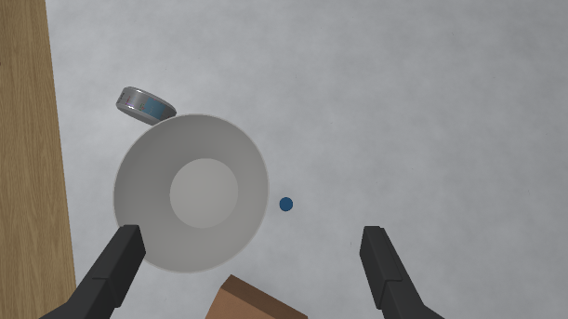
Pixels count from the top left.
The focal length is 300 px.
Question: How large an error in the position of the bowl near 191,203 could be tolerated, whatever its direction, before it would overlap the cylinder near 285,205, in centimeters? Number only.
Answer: 2.1

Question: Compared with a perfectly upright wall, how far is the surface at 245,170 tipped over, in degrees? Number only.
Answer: 37

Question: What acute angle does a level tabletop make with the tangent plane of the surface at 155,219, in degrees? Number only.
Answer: 53

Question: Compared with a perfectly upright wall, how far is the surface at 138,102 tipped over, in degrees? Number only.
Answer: 81

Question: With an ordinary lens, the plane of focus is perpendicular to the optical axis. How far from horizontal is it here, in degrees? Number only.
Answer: 10

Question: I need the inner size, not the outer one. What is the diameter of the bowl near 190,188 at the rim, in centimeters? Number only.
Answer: 21.0

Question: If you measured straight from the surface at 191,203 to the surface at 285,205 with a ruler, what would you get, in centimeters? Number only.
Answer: 15.7

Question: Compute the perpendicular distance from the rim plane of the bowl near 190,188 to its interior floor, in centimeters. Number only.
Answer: 7.3

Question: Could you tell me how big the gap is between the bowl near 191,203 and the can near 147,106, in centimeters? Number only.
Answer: 1.3

